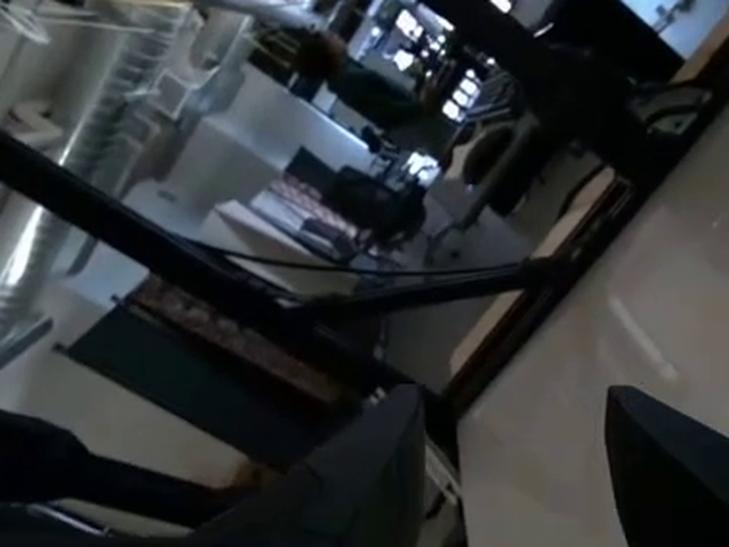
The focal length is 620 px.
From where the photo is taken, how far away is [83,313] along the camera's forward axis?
480.4 centimetres

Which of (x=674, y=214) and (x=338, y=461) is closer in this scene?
(x=338, y=461)

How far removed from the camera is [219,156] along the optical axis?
4967mm

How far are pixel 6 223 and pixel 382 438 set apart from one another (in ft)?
16.919

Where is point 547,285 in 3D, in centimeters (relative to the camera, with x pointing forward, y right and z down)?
(65.2, 19.8, 1.2)

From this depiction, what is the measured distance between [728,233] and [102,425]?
4.199 meters

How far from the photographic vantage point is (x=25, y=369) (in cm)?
443.1

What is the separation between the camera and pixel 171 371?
356.1 centimetres

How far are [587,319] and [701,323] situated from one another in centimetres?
15.6

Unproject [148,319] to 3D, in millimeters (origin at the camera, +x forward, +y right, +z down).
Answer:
(3607, -1163, 258)

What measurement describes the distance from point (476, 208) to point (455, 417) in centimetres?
45.4

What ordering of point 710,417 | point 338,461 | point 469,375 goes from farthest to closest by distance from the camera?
point 469,375, point 710,417, point 338,461

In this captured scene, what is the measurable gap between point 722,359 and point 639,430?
13.69 inches

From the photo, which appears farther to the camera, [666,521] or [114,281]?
[114,281]

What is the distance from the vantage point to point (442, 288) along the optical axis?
661mm

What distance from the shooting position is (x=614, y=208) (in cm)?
62.2

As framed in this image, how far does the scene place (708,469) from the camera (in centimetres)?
6.7

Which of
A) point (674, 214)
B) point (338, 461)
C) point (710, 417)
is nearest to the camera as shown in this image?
point (338, 461)

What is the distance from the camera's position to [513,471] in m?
0.533

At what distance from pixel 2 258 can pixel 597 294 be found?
4.832 metres

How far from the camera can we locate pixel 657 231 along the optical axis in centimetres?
54.5

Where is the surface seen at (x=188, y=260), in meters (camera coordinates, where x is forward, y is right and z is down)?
(0.681, -0.179, -0.013)

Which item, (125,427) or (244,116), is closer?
(125,427)
